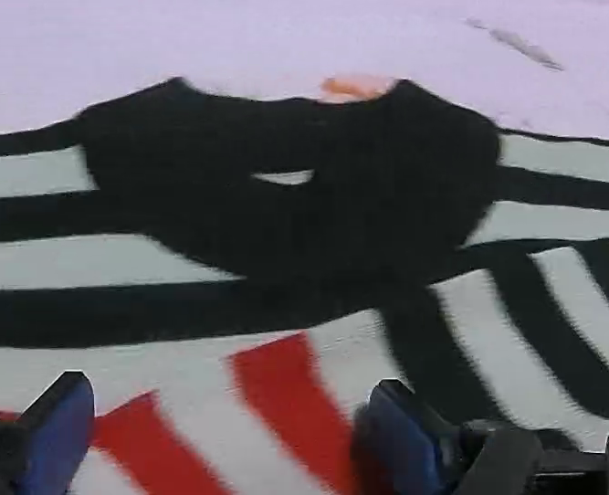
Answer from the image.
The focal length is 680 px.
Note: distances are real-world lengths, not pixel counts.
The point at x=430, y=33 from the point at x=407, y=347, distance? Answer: 22 centimetres.
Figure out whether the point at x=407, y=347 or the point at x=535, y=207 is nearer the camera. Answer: The point at x=407, y=347.
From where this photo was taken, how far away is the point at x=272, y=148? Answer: 23 centimetres.
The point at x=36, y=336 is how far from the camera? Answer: 16 centimetres.
